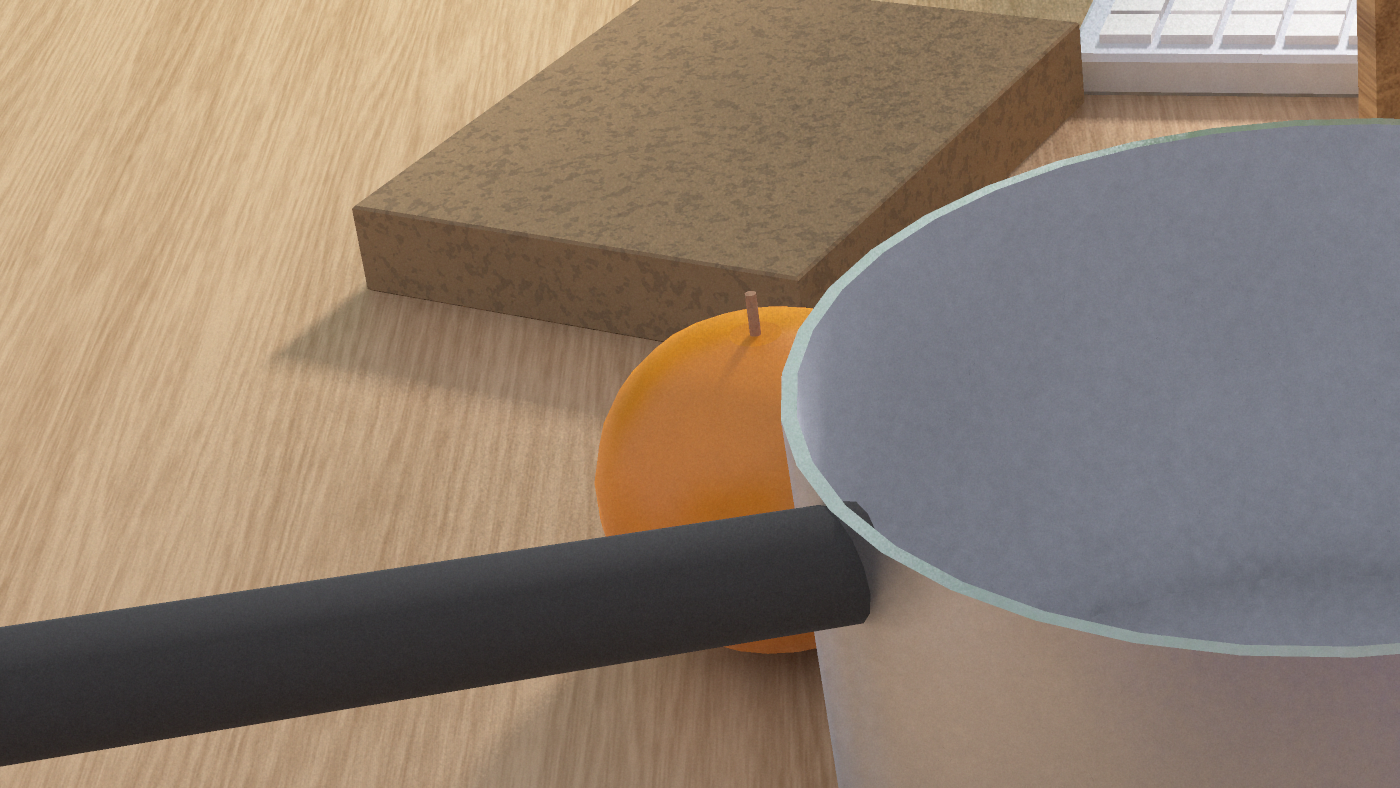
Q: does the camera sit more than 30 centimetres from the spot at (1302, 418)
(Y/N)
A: Y
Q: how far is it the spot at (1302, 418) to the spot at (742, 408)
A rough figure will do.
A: approximately 13 centimetres
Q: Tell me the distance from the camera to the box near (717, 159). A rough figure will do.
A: approximately 88 centimetres
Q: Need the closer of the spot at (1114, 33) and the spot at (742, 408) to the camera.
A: the spot at (742, 408)
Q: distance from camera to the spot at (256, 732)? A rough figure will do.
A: approximately 70 centimetres
